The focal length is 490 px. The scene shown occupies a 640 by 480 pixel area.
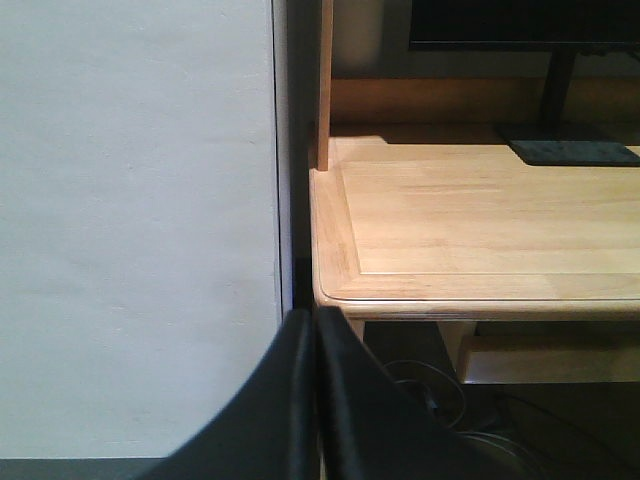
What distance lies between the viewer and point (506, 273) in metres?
0.50

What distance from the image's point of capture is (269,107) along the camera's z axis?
2.183 feet

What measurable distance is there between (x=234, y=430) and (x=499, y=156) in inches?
30.36

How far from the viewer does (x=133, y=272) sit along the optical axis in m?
0.79

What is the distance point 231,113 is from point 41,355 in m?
0.56

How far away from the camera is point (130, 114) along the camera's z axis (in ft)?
2.18

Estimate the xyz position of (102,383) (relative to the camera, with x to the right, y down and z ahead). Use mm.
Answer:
(-373, 298, 902)

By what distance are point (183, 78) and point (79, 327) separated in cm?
47.0

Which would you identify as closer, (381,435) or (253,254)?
(381,435)

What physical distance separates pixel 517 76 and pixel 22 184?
81.4 cm

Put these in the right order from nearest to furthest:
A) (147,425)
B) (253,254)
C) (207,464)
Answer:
(207,464) → (253,254) → (147,425)

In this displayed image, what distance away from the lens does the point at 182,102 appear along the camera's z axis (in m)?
0.66

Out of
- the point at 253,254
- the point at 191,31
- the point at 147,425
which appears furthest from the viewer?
the point at 147,425

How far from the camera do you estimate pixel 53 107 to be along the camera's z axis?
0.66m

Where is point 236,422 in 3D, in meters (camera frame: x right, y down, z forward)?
(-0.011, 0.030, 0.072)

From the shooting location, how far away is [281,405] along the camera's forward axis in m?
0.08

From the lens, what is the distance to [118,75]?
0.64 metres

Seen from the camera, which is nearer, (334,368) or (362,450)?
(362,450)

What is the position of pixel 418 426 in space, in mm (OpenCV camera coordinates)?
(15, 29, 70)

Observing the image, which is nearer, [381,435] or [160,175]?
[381,435]

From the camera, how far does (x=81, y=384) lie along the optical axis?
2.956 ft

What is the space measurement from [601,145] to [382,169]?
0.36 m

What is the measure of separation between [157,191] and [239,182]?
12.0 centimetres
